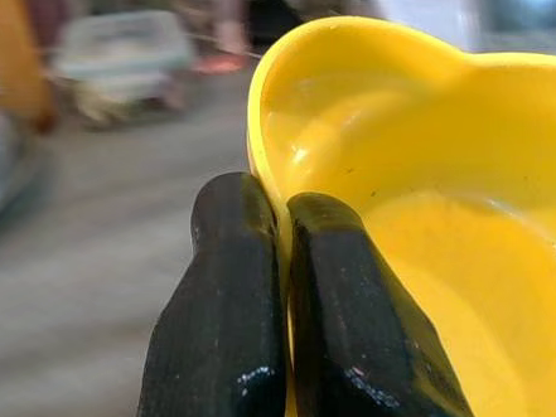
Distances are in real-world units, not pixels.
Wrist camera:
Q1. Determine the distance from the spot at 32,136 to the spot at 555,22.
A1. 44.7 centimeters

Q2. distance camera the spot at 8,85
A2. 38.3 centimeters

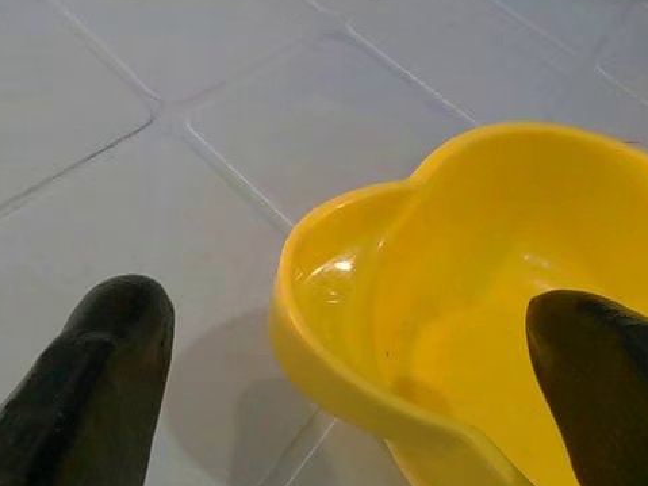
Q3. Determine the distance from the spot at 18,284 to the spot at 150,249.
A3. 3.6 centimeters

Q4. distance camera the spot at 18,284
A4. 14.3 centimeters

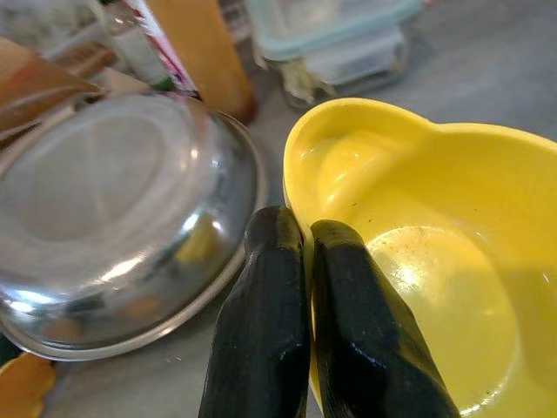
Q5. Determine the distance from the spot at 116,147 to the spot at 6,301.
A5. 9.5 centimeters

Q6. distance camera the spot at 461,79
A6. 24.2 centimeters

